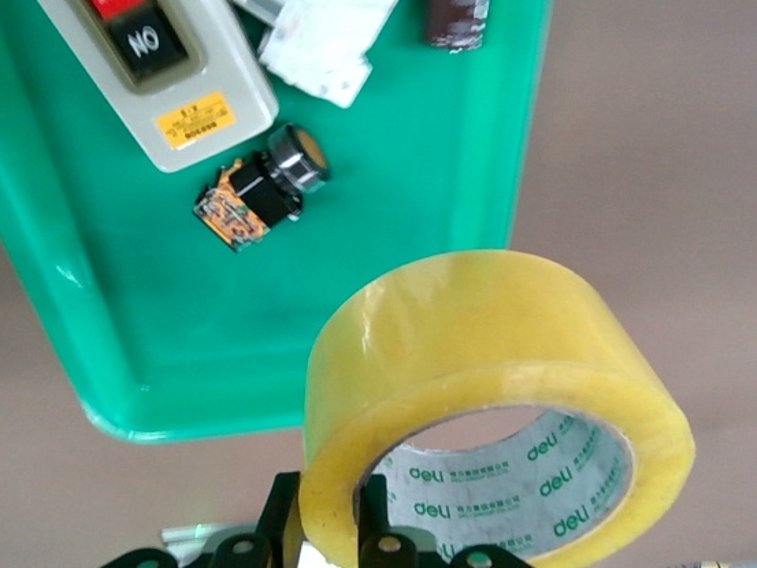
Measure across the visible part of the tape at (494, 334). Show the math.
Physical size ≈ 9.6 cm
Opposite edges: (306, 407), (684, 418)
Size in the image = √((684 - 306)² + (418 - 407)²) = 378 px
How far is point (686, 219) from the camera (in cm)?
34.8
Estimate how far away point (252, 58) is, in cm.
21.7
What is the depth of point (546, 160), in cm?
30.7
